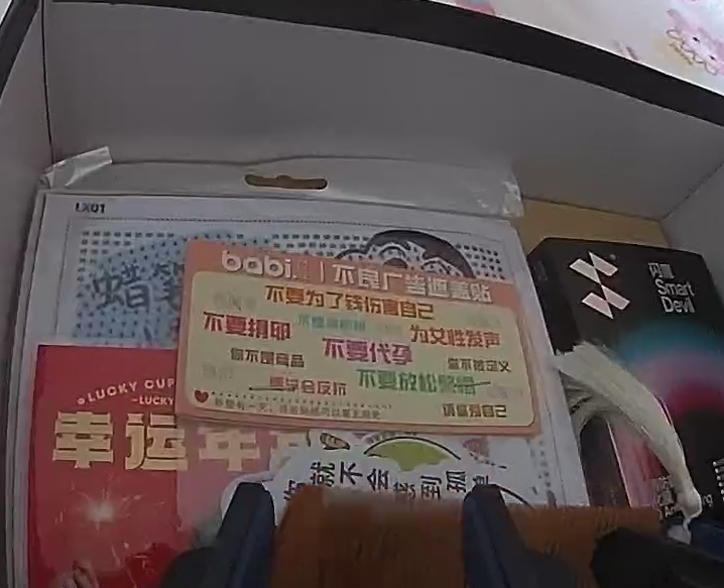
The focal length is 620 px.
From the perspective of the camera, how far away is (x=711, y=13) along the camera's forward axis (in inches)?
18.66

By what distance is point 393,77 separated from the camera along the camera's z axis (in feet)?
0.641

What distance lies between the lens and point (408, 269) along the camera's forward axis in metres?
0.196

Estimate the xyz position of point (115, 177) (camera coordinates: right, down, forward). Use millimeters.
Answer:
(-82, -40, 193)

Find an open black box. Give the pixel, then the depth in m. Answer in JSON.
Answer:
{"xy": [368, 130], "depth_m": 0.216}

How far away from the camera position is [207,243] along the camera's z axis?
7.08 inches

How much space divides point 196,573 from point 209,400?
7.3cm

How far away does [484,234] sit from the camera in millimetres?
223

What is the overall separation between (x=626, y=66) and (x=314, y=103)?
114 mm

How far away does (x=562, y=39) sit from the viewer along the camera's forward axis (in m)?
0.191

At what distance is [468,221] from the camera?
8.77 inches

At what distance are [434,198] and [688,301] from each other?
122 millimetres

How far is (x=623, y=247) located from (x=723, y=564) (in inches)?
6.06

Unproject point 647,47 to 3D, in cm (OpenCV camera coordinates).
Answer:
(22.4, -19.9, 42.8)

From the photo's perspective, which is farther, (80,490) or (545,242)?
(545,242)

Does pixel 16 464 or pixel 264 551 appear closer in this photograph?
pixel 264 551

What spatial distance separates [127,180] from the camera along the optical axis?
194 mm

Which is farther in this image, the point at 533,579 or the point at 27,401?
the point at 27,401
